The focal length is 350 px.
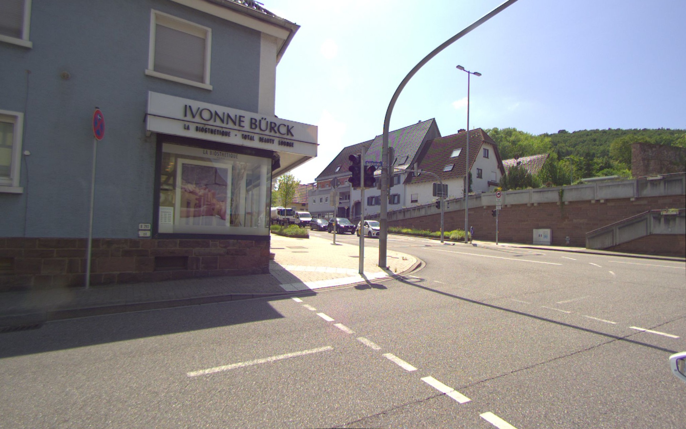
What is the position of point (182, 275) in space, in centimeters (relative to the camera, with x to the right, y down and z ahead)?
(-375, 129, 808)

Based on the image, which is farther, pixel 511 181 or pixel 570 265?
pixel 511 181

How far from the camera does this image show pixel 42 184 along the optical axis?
270 inches

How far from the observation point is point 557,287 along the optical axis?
26.0 ft

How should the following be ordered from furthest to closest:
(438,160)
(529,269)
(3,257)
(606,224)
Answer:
(438,160), (606,224), (529,269), (3,257)

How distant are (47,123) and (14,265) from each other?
2.68 m

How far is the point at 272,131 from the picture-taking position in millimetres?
8819

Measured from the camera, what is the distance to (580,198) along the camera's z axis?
28.4 m

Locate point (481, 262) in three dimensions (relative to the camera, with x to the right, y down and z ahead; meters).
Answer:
(4.98, 1.60, 12.91)

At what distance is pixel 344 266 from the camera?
10558mm

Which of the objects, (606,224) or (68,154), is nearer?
(68,154)

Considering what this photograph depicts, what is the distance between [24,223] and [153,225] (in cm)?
216

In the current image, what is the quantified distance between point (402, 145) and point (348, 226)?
24.5 m

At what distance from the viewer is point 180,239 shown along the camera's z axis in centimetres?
809

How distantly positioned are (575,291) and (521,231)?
27.1 metres

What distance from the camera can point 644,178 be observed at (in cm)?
2472

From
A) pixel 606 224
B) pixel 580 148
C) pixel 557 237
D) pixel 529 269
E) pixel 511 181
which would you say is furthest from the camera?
pixel 580 148

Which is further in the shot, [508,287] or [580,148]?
[580,148]

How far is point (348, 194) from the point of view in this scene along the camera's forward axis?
61.6 metres

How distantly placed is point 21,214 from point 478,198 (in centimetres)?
3529

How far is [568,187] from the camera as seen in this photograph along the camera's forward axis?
28.7 metres

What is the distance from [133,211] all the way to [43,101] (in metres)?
2.54

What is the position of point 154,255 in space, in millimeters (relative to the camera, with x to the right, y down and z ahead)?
(-4336, 825, 7997)
